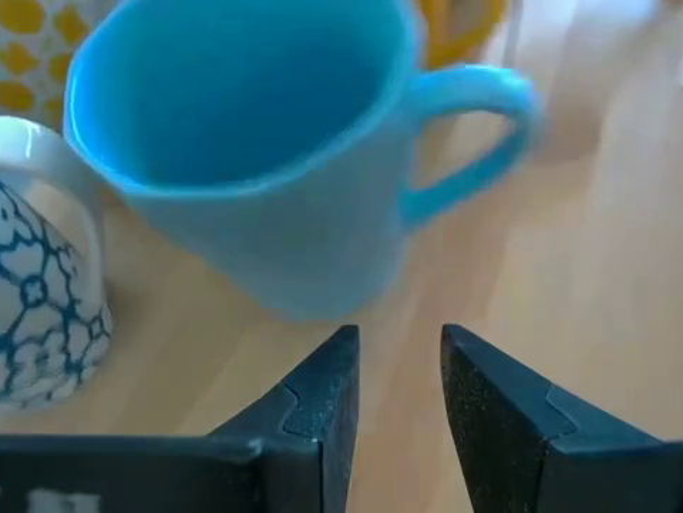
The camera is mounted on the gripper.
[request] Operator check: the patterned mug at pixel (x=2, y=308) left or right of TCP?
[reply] left
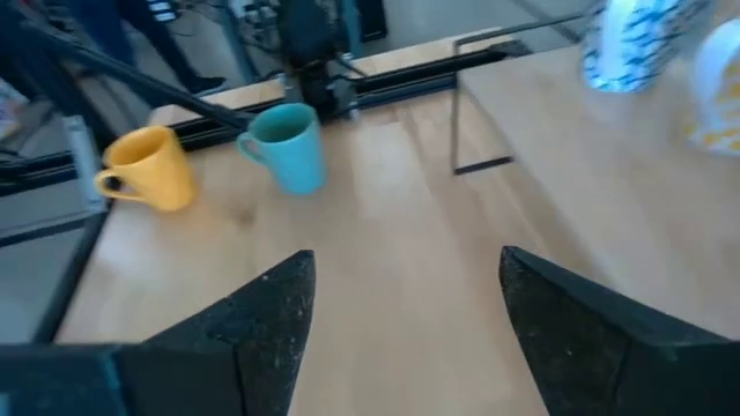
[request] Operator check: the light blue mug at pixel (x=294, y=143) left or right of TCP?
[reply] left
